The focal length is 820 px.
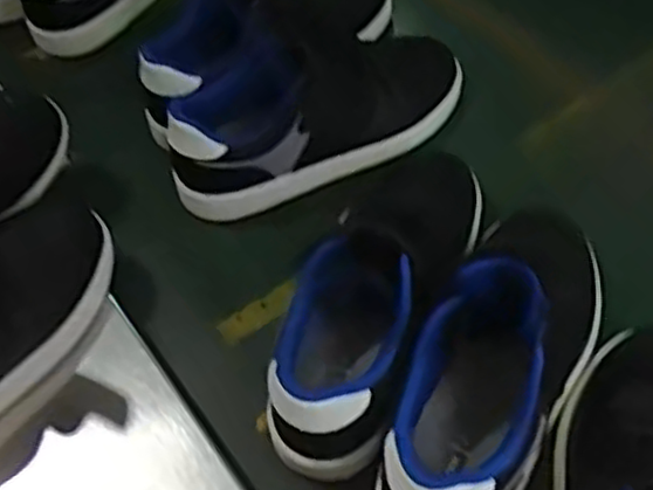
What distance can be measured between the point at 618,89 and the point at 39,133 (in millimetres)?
461

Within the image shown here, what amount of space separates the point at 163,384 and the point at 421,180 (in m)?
0.190

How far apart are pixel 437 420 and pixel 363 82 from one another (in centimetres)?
23.3

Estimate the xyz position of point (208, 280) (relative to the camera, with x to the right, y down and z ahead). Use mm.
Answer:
(-82, 24, 578)

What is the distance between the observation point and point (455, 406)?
473 mm

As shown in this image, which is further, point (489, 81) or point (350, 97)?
point (489, 81)

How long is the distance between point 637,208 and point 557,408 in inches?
13.79

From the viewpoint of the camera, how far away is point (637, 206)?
757mm

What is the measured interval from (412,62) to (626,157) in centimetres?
24.7

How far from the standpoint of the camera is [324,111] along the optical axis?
1.797 ft

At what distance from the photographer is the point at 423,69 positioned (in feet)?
1.982

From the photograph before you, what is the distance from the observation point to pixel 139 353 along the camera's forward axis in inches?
19.28

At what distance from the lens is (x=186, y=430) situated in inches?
18.94

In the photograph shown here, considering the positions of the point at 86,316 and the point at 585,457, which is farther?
the point at 86,316

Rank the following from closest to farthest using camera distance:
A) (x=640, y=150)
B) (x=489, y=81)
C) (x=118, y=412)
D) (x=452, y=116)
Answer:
(x=118, y=412) < (x=452, y=116) < (x=640, y=150) < (x=489, y=81)

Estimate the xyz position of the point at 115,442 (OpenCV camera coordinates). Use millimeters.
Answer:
(-120, 112, 477)

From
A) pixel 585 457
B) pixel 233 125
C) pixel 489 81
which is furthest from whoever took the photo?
pixel 489 81

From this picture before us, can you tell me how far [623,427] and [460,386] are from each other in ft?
0.297

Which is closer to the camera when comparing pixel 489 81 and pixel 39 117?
pixel 39 117

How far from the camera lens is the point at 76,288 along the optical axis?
0.507 m

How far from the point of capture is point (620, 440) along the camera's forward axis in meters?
0.439

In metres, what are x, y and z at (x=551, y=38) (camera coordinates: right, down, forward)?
(0.284, -0.261, 1.018)

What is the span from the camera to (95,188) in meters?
0.580
